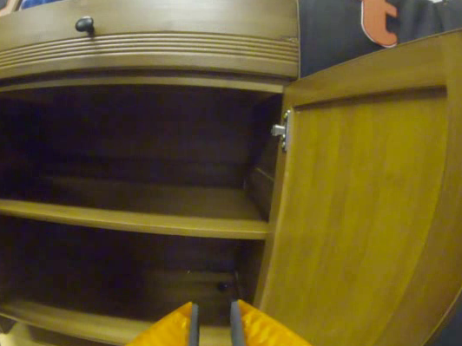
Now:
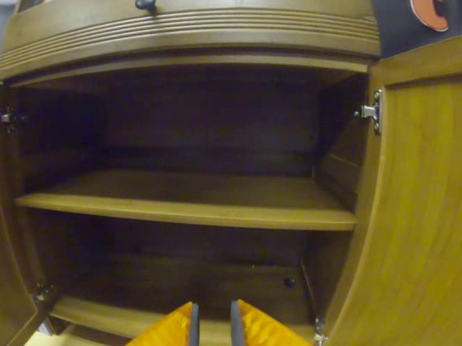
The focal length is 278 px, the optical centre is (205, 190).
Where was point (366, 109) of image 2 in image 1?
[277, 128]
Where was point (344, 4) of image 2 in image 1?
[271, 26]
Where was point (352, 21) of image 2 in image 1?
[274, 43]
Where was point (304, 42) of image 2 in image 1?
[223, 66]
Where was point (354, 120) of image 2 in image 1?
[272, 137]
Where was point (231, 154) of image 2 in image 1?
[165, 164]
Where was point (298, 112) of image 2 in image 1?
[231, 126]
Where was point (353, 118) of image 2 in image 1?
[271, 135]
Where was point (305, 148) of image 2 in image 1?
[236, 160]
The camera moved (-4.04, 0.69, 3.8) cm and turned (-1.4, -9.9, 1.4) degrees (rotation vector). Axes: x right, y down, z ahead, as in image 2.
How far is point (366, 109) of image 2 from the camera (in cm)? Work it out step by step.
In image 1: (277, 128)
Lens distortion: too large to triangulate
Depth by eye ≈ 26.9 cm
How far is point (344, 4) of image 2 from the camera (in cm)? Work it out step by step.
In image 1: (271, 26)
Lens distortion: too large to triangulate
Depth by eye ≈ 22.7 cm
